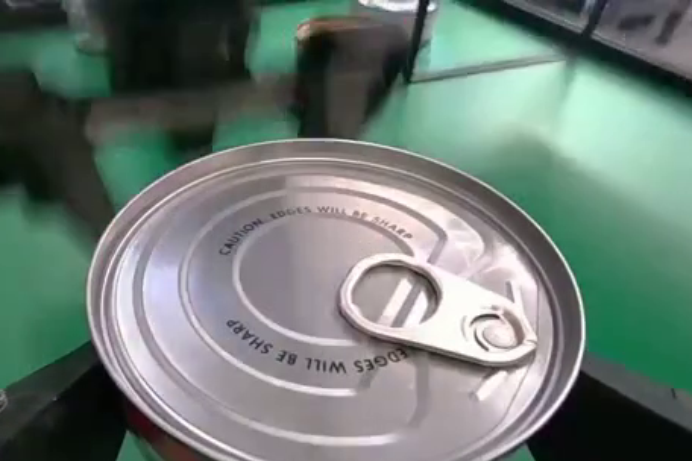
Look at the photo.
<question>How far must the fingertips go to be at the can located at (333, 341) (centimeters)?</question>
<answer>about 3.1 centimetres</answer>
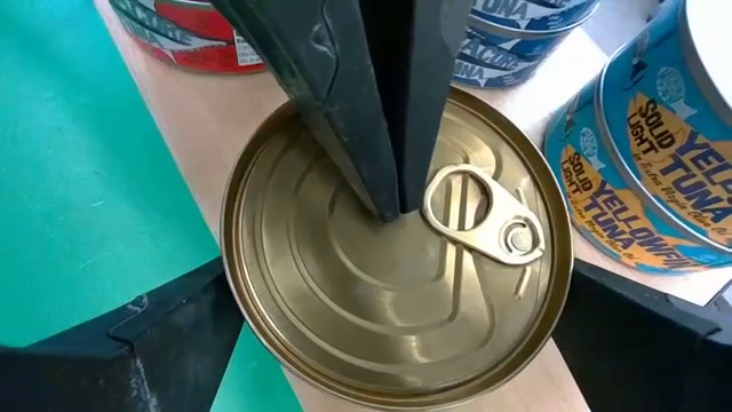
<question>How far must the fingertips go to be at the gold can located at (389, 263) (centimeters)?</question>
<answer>about 2.4 centimetres</answer>
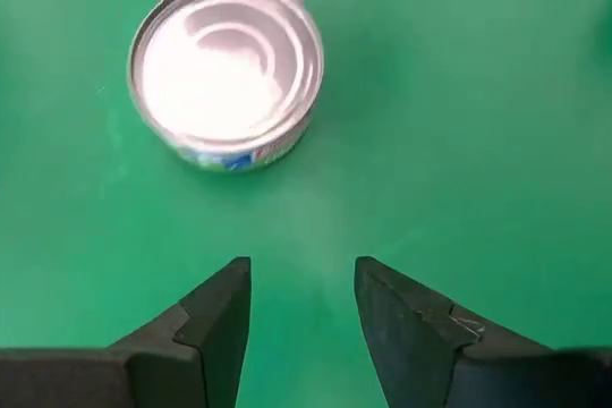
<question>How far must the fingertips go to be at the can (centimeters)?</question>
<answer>about 8.7 centimetres</answer>
